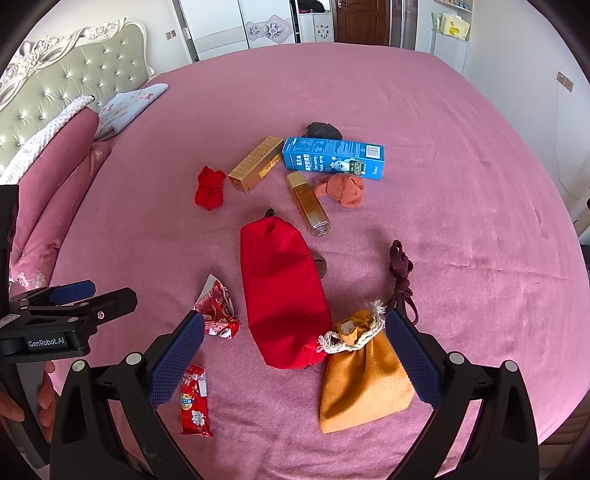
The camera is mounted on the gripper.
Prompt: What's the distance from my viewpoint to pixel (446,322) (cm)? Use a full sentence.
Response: Pixel (446,322) appears at a camera distance of 23.8 centimetres.

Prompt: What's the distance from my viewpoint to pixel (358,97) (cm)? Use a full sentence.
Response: Pixel (358,97) appears at a camera distance of 52.0 centimetres.

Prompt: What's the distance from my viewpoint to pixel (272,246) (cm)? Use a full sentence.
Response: Pixel (272,246) appears at a camera distance of 30.0 centimetres.

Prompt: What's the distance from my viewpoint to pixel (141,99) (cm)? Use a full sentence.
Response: Pixel (141,99) appears at a camera distance of 75.1 centimetres.

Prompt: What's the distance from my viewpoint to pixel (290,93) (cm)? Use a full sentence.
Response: Pixel (290,93) appears at a camera distance of 56.5 centimetres.

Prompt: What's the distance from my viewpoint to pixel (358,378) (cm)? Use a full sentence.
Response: Pixel (358,378) appears at a camera distance of 20.0 centimetres.

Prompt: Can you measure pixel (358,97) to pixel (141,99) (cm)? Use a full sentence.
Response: A string stretched from pixel (358,97) to pixel (141,99) would measure 101.4 centimetres.

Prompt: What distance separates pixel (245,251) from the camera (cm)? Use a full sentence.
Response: Relative to the camera, pixel (245,251) sits at a depth of 29.2 centimetres.

